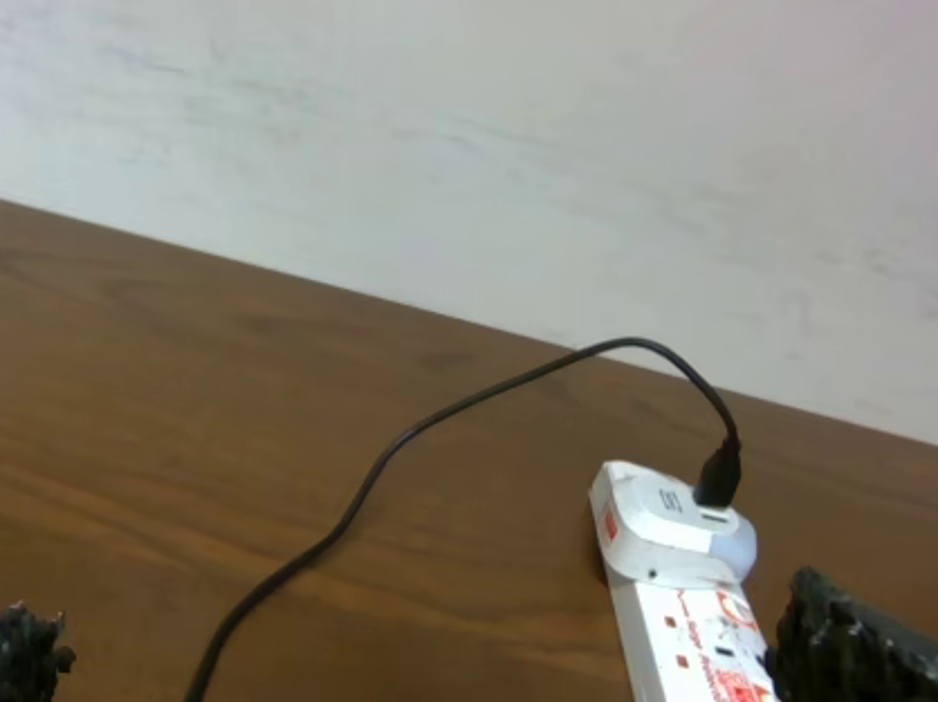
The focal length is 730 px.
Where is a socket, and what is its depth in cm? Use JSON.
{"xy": [703, 653], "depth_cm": 30.3}
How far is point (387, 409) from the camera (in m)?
0.465
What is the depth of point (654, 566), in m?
0.331
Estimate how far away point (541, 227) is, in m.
0.580
